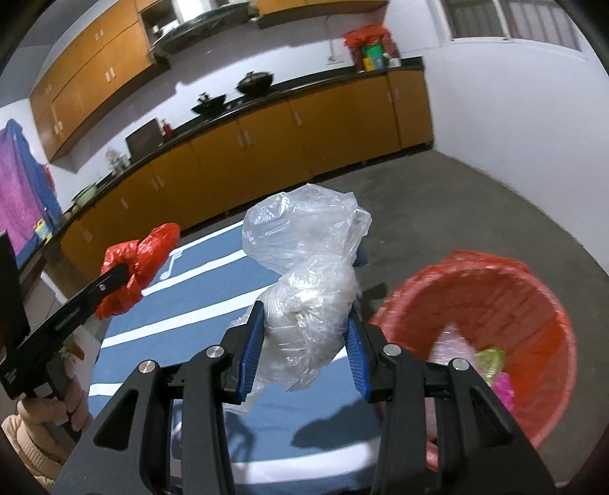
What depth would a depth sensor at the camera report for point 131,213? The depth is 1.59 metres.
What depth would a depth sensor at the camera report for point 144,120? The depth is 1.62 metres.
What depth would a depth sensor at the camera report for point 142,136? The depth is 1.66 metres.
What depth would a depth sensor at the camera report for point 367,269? The depth is 1.01 metres.
